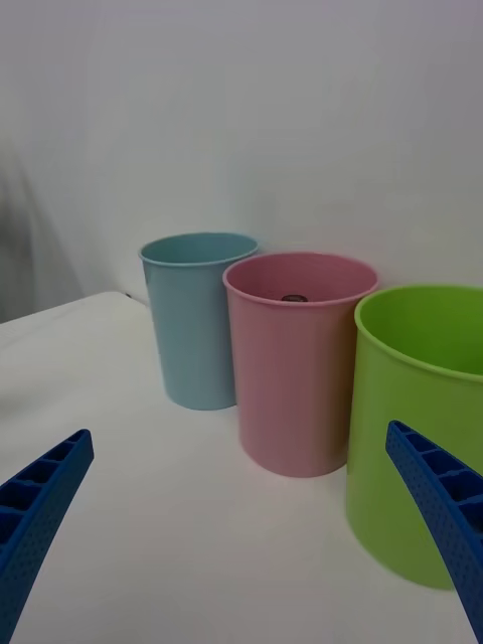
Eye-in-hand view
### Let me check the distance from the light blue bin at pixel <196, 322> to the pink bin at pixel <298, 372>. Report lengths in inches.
6.6 inches

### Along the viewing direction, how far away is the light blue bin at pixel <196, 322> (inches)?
19.8 inches

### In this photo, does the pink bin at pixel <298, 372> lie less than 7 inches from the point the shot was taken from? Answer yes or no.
no

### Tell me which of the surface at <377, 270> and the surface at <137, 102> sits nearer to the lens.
the surface at <377, 270>

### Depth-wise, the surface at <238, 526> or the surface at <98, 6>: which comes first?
the surface at <238, 526>

